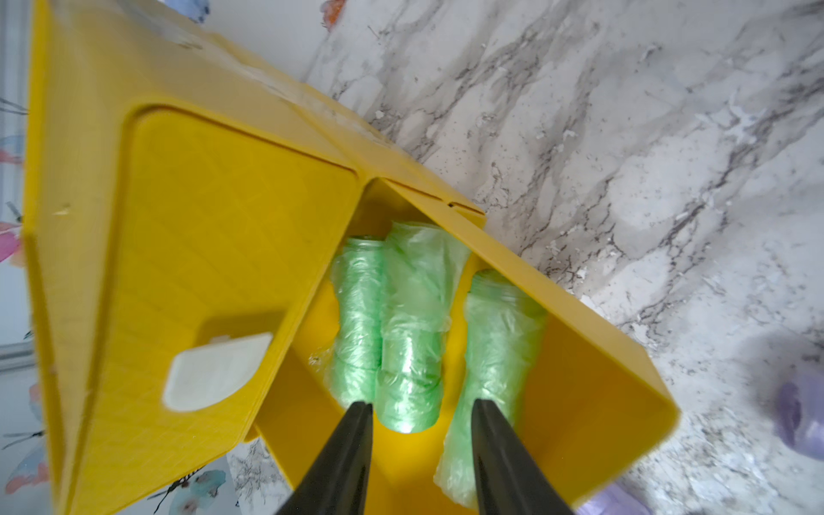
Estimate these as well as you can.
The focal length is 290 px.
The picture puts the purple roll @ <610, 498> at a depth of 7.1 inches.
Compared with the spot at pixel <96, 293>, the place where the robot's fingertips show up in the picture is lower.
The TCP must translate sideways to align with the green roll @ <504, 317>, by 1.6 inches right.
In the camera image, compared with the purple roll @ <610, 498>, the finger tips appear higher.
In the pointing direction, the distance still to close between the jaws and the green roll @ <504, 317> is 1.7 inches.
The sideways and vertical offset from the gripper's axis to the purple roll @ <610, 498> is 4.8 inches right and 4.7 inches down.
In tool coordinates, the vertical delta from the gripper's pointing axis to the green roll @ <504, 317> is 0.2 inches up.
